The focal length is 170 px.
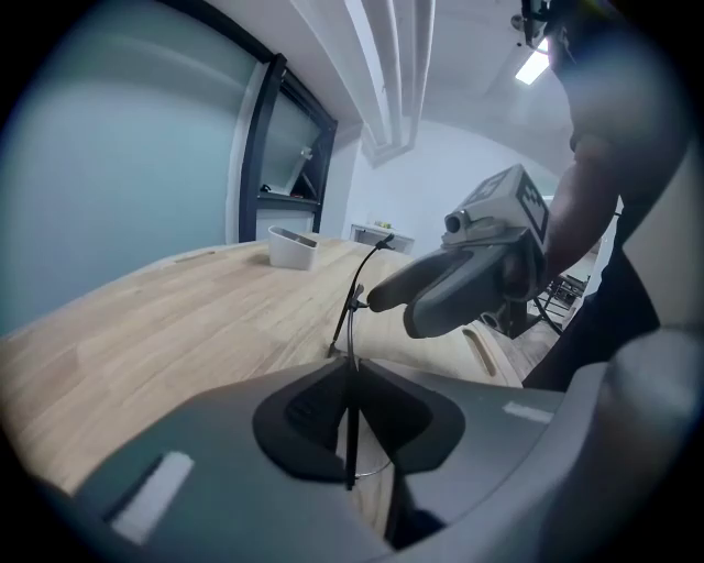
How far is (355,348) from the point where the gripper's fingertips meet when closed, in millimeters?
104

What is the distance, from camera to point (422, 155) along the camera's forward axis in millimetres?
2136

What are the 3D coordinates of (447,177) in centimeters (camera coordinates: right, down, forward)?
(147.7, -157.3, 214.2)

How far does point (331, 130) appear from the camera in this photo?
53.76 inches

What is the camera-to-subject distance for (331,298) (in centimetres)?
31.3

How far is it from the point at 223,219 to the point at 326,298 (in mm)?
914

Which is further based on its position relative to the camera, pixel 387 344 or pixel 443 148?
pixel 443 148

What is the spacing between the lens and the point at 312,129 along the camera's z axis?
1.268 meters

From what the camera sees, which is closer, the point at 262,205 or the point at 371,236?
the point at 262,205

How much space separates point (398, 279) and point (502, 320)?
0.110m

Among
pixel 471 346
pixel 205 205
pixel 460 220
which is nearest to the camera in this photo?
pixel 460 220

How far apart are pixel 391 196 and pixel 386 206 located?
0.175 meters

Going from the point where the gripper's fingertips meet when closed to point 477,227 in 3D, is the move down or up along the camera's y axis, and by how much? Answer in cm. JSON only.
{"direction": "up", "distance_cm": 10.2}

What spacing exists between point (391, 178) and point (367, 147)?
27.88 inches

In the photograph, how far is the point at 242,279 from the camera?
30.7 centimetres

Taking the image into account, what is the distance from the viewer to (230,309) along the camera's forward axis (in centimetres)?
21.8

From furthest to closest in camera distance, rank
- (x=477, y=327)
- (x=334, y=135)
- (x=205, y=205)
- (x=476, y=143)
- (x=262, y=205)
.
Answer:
(x=476, y=143), (x=334, y=135), (x=262, y=205), (x=205, y=205), (x=477, y=327)

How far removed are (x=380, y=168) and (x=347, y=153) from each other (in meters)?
1.138

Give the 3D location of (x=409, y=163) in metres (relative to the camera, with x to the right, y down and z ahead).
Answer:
(0.905, -1.818, 2.230)

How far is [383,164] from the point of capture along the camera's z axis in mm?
2338

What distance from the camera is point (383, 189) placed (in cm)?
247.5

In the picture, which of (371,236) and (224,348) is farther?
(371,236)

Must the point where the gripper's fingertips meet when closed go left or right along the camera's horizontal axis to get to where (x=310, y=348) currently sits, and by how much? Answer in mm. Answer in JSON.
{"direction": "left", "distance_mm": 59}

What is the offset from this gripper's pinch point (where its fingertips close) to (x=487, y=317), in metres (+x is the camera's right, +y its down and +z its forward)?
(0.127, -0.014, 0.026)

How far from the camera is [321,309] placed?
0.273m

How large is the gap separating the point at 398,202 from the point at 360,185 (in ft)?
2.764

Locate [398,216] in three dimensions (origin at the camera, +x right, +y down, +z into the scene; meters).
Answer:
(0.752, -1.011, 2.539)
